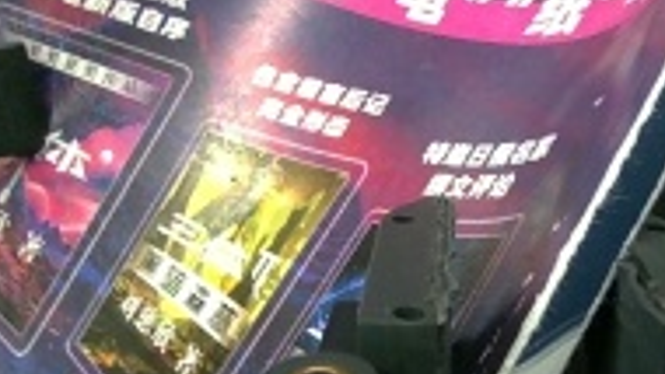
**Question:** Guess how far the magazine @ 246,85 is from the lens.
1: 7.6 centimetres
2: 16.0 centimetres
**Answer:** 2

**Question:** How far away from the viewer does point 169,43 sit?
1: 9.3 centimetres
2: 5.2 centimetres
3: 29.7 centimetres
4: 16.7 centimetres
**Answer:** 4

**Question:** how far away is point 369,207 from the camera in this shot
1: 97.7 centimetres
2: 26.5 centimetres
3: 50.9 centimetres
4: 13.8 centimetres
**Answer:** 4

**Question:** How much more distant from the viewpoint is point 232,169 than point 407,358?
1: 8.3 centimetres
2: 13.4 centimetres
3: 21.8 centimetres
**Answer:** 1

